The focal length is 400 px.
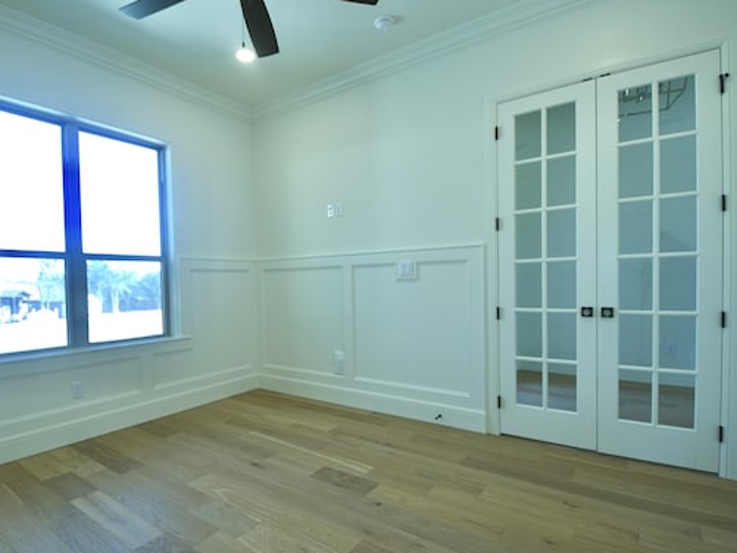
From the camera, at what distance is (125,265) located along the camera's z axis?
10.4 feet

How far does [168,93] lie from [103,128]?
0.70m

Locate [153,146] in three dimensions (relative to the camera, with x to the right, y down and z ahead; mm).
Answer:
(-1965, -1182, 3456)

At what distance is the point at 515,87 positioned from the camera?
117 inches

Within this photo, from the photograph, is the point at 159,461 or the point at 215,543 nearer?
the point at 215,543

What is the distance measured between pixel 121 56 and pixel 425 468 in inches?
151

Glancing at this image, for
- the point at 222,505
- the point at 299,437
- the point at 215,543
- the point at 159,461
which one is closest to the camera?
the point at 215,543

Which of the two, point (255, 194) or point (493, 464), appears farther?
point (255, 194)

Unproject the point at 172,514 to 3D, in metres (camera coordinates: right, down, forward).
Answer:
(-0.99, 1.20, 1.87)

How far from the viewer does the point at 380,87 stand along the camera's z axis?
138 inches

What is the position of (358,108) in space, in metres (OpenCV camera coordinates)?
(-0.11, -1.51, 3.61)

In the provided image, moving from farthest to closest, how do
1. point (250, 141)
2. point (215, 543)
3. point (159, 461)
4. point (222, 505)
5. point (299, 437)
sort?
point (250, 141)
point (299, 437)
point (159, 461)
point (222, 505)
point (215, 543)

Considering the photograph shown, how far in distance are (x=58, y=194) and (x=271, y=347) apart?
2.35 metres

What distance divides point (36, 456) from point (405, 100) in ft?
12.5

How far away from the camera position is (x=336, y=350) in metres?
3.74

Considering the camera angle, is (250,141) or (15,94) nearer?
(15,94)

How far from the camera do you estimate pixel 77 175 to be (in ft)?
9.42

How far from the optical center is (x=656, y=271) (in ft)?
8.54

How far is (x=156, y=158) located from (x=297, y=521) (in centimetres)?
323

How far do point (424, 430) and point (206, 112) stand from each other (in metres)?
3.53

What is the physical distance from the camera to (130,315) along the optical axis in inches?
126

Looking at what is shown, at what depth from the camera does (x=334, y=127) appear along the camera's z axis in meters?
3.75

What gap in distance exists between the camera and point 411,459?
2.56 m
